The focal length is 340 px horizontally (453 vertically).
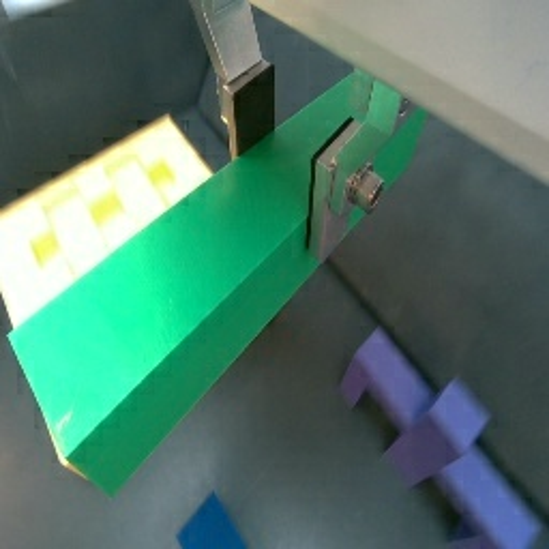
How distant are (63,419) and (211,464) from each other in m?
0.24

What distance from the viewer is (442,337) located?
346mm

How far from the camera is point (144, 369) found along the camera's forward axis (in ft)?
0.33

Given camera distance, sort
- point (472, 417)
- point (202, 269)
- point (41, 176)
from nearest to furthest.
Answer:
point (202, 269), point (472, 417), point (41, 176)

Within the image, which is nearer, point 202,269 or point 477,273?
point 202,269

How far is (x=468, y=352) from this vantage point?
334 mm

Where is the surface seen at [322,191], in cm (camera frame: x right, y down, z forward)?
(2.0, -2.3, 12.4)

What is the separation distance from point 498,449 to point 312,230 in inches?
12.11

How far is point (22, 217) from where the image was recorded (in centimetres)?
36.0

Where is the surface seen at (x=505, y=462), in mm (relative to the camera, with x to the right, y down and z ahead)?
(229, 137, 320)

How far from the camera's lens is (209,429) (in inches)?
12.84

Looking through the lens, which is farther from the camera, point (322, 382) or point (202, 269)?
point (322, 382)

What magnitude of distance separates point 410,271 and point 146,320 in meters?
0.32

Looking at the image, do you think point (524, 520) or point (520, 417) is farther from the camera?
point (520, 417)

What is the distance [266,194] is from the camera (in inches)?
5.72

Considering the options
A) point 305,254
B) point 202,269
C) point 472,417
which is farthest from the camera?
point 472,417

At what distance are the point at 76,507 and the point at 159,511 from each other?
0.241 ft

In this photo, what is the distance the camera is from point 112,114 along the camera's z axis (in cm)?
45.8

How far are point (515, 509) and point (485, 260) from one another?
16.3 centimetres

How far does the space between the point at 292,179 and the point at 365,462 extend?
0.25 meters

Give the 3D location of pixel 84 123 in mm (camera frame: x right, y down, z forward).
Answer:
(-244, -150, 440)

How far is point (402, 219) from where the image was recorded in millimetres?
366

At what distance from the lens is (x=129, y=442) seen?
0.11m
